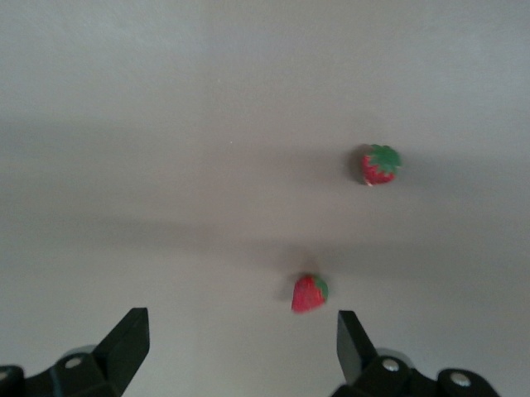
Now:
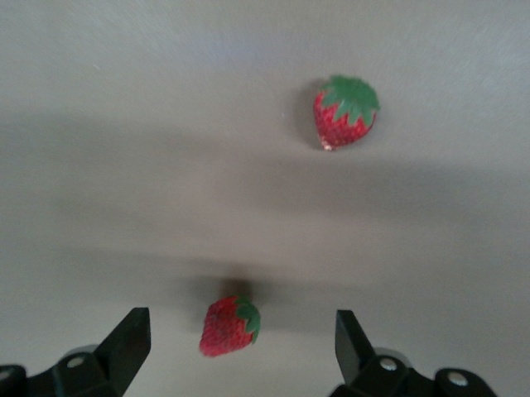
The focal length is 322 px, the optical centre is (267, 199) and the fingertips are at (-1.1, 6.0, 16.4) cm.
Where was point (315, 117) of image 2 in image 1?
[363, 168]
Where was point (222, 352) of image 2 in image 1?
[306, 310]
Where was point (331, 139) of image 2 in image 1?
[373, 182]
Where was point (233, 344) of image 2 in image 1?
[313, 305]
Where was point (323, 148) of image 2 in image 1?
[366, 184]
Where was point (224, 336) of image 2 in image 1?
[308, 299]
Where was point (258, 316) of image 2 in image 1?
[326, 287]
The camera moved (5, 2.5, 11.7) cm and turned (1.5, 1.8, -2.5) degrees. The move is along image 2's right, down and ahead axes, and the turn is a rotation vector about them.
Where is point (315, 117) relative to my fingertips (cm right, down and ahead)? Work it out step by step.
In image 1: (363, 168)
Lens distortion: small
With the camera's turn undone = (363, 168) rotated by (-1.5, -1.8, 2.5) degrees = (353, 181)
Parallax in y = 181 - 117 = 64 px
Pixels from centre = 181 - 199 = -18 px
Depth = (focal length * move down - pixels from centre * move ahead) / parallax = (322 * 2.5 - (-18) * 11.7) / 64 = (805 - (-210.6)) / 64 = 1015.6 / 64 = 15.9 cm
Right of the camera = (x - centre x) * depth / focal length = (315 - 267) * 15.9 / 322 = 2.4 cm
Down from the camera = (y - centre y) * depth / focal length = (117 - 199) * 15.9 / 322 = -4.0 cm
From the fingertips = (right, down, depth) - fingertips = (2.4, -4.0, 15.9) - (-1.1, 6.0, 16.4) = (3.5, -10.0, -0.5) cm
Between the fingers? no
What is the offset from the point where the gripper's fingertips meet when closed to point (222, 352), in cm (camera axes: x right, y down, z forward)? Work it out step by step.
In image 1: (306, 310)
Lens distortion: small
With the camera's turn undone = (306, 310) rotated by (-1.5, -1.8, 2.5) degrees = (291, 321)
Parallax in x = 291 - 222 = 69 px
Pixels from centre = 291 - 267 = 24 px
Depth = (focal length * move right - pixels from centre * move ahead) / parallax = (322 * 5 - 24 * 11.7) / 69 = (1610 - 280.8) / 69 = 1329.2 / 69 = 19.3 cm
Right of the camera = (x - centre x) * depth / focal length = (222 - 267) * 19.3 / 322 = -2.7 cm
Down from the camera = (y - centre y) * depth / focal length = (352 - 199) * 19.3 / 322 = 9.2 cm
From the fingertips = (right, down, depth) - fingertips = (-2.7, 9.2, 19.3) - (-1.1, 6.0, 16.4) = (-1.6, 3.2, 2.9) cm
Between the fingers? no
